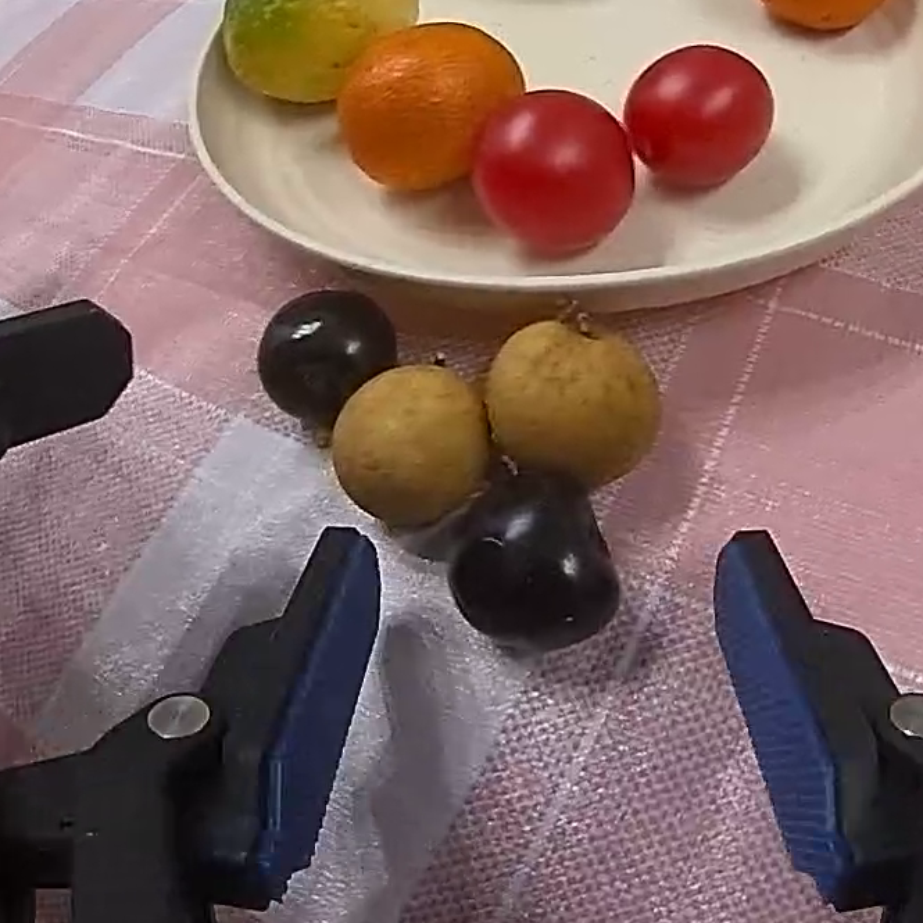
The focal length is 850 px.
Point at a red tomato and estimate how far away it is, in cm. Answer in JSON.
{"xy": [553, 160], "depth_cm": 15.1}
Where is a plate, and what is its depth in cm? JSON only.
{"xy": [876, 103], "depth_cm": 18.8}
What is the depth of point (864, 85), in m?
0.193
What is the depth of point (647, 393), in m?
0.129
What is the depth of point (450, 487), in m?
0.131
